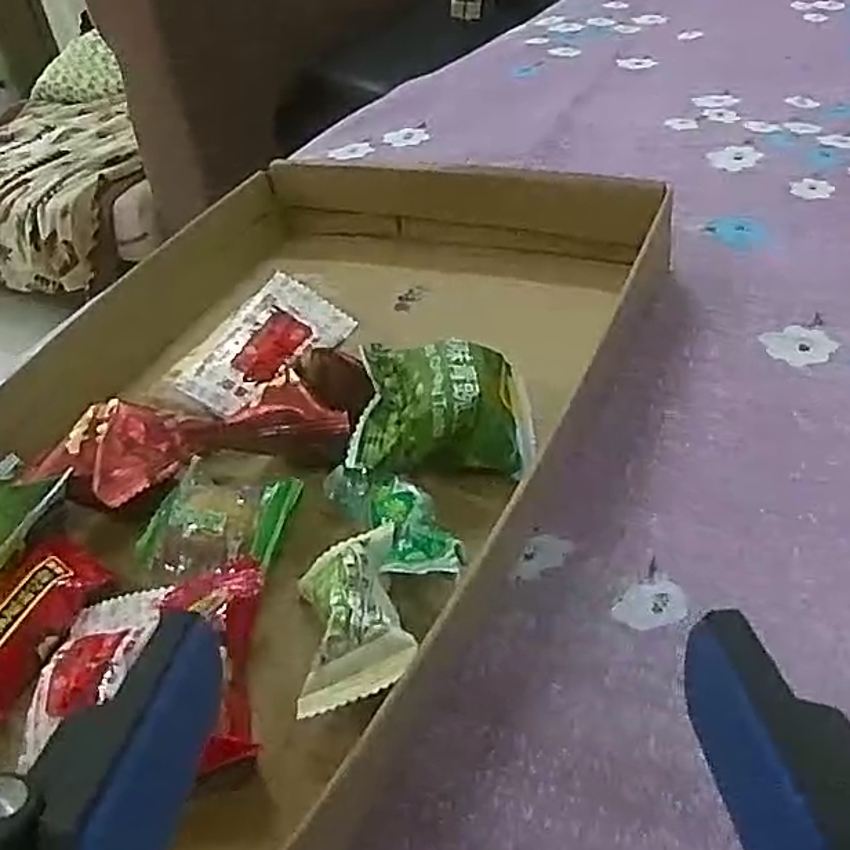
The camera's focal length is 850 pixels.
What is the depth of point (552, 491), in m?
0.245
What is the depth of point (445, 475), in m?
0.263
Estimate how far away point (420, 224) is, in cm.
37.7
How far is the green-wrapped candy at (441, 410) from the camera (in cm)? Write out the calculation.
Physical size ≈ 3.8 cm
Edges: (439, 466), (444, 340)
Size in pixels = √((444 − 439)² + (466 − 340)²) = 126 px
Depth = focal length × physical size ÷ size in pixels = 850 × 3.8 ÷ 126 = 25.6 cm
